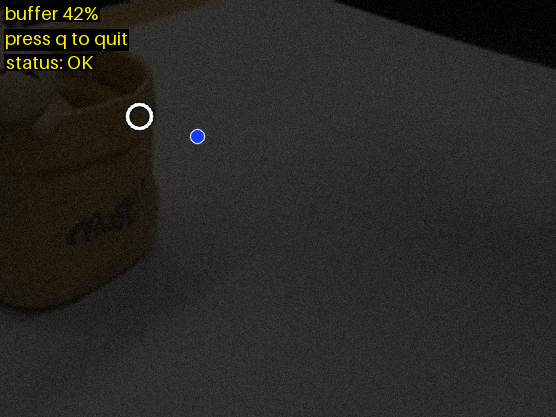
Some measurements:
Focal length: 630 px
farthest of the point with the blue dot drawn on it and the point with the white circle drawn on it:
The point with the blue dot drawn on it
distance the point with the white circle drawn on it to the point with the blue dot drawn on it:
13 centimeters
